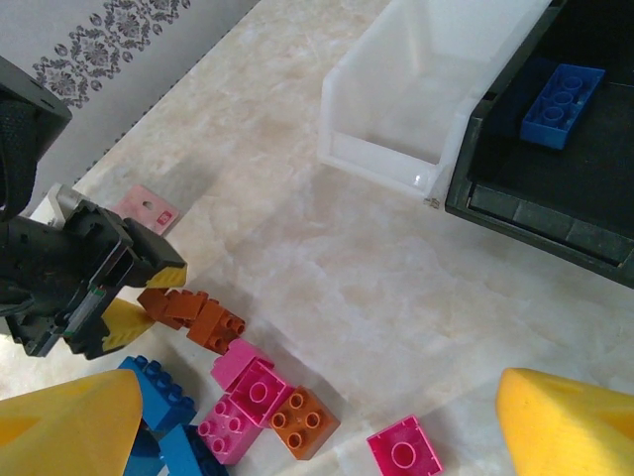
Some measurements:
The end-effector-frame vertical offset from the gripper line to the blue brick at (562, 104) comes out to 40 millimetres up.
The fingertips would draw even with the blue brick at (562, 104) after a forward move of 227 millimetres.
Straight-line range from the fingertips to the red-and-white packet at (146, 208): 389 millimetres.
To center on the blue brick at (562, 104), the arm must translate right.
